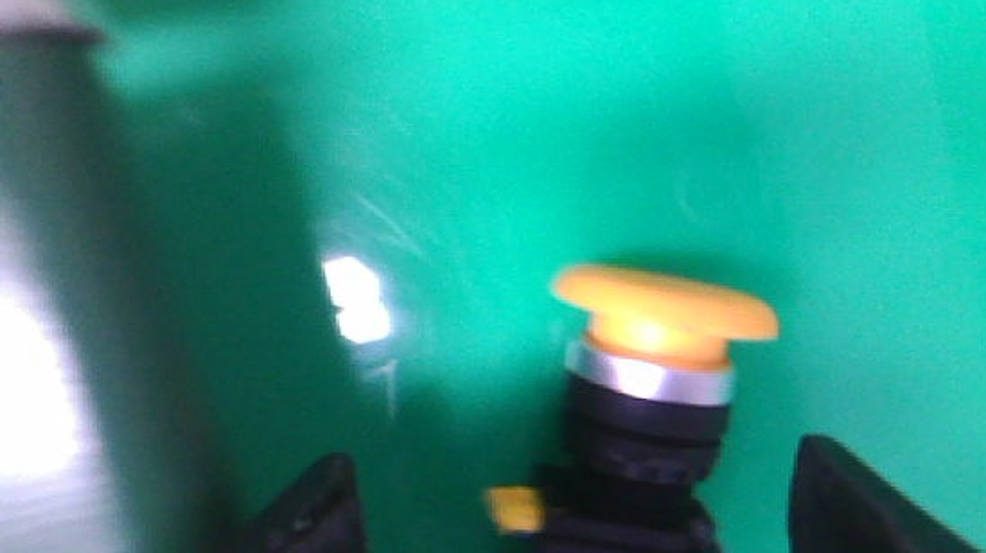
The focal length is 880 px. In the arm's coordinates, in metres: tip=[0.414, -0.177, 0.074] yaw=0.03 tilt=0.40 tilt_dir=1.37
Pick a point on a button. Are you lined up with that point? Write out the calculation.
Button: pixel (645, 456)
Going straight down, the gripper lands at: (572, 471)
Gap right in the picture ≈ 0.011 m
Gap up in the picture ≈ 0.003 m
Picture right, in the arm's axes = (cos(yaw), sin(yaw)) = (cos(0.03), sin(0.03)) = (1.000, 0.030)
Picture up, in the arm's axes = (-sin(yaw), cos(yaw)) = (-0.030, 1.000)
Move = gap right * picture right + gap up * picture up = 0.011 * (1.000, 0.030) + 0.003 * (-0.030, 1.000) = (0.011, 0.003) m
Goal = tip + move = (0.414, -0.177) + (0.011, 0.003) = (0.425, -0.174) m
Distance to move = sqrt(0.011^2 + 0.003^2) = 0.011 m
Lined up (within 0.02 m)? 0.011 < 0.02, so yes
